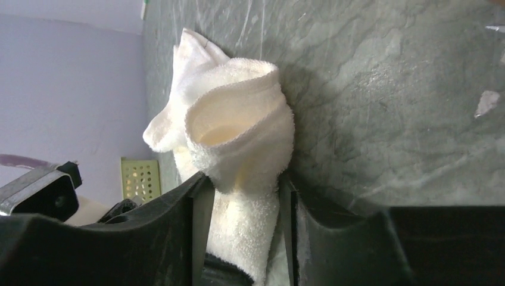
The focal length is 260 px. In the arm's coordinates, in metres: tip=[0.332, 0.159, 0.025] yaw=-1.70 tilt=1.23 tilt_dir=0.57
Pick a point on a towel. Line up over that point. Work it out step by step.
Towel: at (223, 123)
Spot straight below the gripper: (279, 170)
Offset right in the image ≈ 0.008 m (measured in the arm's xy plane; from this camera angle, the point appears left of the landing spot)
Offset up in the image ≈ 0.029 m
Image right, in the arm's axes = (cos(yaw), sin(yaw)) = (cos(-1.70), sin(-1.70)) = (-0.129, -0.992)
Image up, in the arm's axes = (-sin(yaw), cos(yaw)) = (0.992, -0.129)
Move = offset right × image right + offset up × image up = 0.008 × (-0.129, -0.992) + 0.029 × (0.992, -0.129) = (0.028, -0.012) m
Target = tip + move = (0.332, 0.159) + (0.028, -0.012) = (0.360, 0.147) m
Length of the move = √(0.028² + (-0.012)²) = 0.030 m
Lined up to begin with (within 0.02 m)? 0.030 ≥ 0.02, so no
